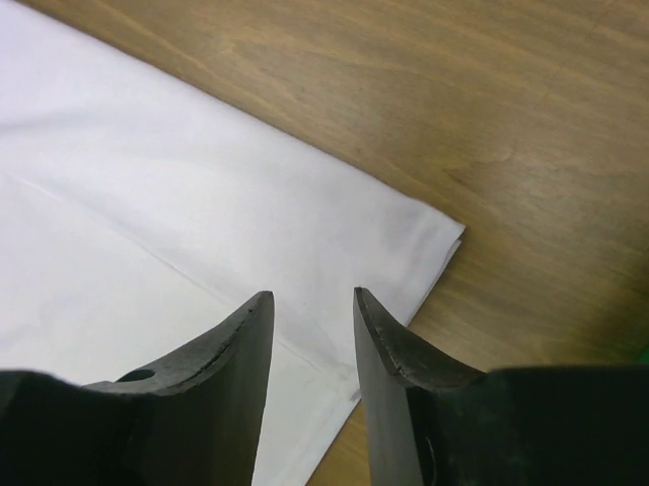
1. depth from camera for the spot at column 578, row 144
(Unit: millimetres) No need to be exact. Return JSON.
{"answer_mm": 178}
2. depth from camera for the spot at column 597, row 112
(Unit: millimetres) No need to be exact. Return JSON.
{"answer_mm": 174}
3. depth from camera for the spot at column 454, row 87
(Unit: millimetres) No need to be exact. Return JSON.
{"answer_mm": 189}
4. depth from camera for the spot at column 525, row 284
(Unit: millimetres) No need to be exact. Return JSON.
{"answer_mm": 196}
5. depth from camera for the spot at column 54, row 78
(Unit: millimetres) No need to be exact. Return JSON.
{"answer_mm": 257}
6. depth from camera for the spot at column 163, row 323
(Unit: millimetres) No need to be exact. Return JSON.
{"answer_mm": 270}
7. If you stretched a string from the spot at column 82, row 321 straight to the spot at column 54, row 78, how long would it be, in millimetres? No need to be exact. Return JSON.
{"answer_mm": 169}
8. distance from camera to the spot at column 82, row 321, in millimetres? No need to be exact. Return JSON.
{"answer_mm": 293}
